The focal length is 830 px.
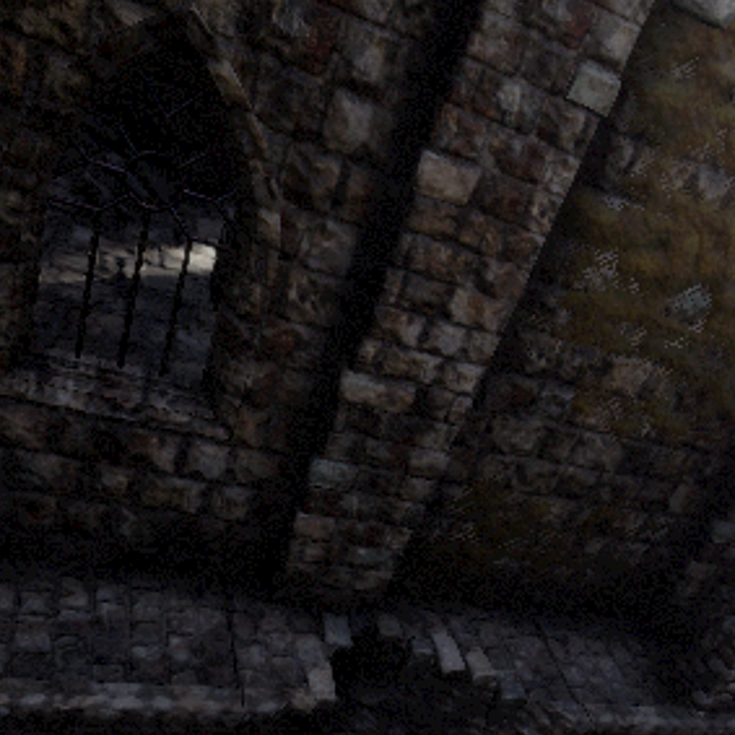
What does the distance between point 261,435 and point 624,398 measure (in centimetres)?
393

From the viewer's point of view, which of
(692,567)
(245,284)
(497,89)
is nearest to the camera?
(497,89)

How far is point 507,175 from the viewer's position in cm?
719

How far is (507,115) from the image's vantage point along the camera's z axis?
6.96 meters

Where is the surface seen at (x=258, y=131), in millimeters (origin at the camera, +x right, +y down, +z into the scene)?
(-788, -1702, 6905)

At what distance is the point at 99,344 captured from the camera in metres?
10.8

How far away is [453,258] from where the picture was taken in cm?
743

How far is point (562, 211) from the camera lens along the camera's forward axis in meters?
7.80

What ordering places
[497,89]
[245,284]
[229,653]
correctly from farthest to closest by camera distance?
1. [229,653]
2. [245,284]
3. [497,89]

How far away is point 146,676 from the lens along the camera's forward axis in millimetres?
7521

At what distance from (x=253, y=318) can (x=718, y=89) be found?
4.49 metres

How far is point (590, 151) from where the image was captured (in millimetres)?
7612

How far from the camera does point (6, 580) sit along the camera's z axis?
26.5ft

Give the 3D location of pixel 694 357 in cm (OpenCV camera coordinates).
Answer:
(356, -7, 892)

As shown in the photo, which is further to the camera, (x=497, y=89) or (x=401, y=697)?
(x=401, y=697)

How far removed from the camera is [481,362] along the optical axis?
801 cm

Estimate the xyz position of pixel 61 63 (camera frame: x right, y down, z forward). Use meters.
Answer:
(-2.05, -1.97, 6.44)

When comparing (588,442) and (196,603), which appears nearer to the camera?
(196,603)

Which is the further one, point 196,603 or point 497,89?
point 196,603

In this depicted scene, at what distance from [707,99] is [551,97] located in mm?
1639

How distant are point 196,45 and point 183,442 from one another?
3348 mm

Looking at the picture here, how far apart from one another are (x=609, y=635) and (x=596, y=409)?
3484mm

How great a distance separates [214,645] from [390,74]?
5391mm
